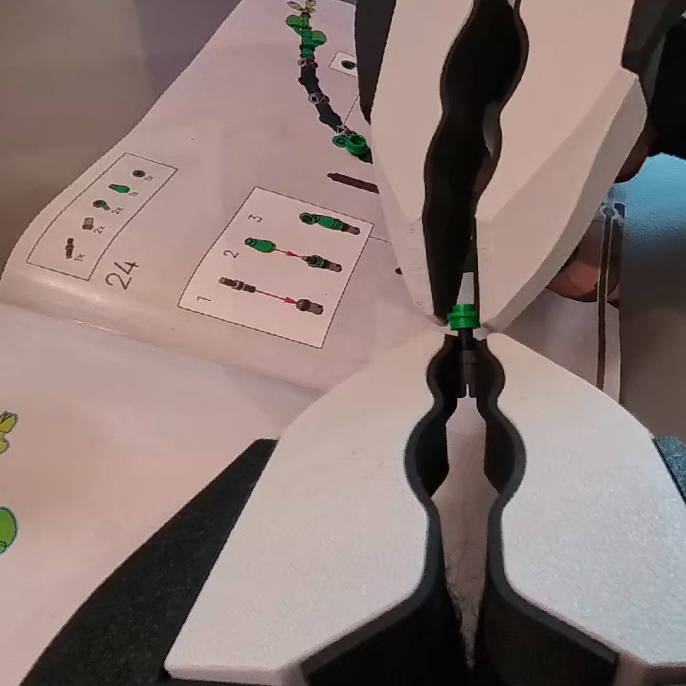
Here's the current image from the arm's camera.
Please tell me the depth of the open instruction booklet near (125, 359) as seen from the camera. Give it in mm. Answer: 182 millimetres
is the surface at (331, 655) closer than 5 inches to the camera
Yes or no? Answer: Yes
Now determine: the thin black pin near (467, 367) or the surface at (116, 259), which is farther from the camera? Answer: The surface at (116, 259)
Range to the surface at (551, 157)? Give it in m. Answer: 0.12 metres
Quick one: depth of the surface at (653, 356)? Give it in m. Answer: 0.19 metres
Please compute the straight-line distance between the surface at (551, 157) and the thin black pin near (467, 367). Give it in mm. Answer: 44 millimetres
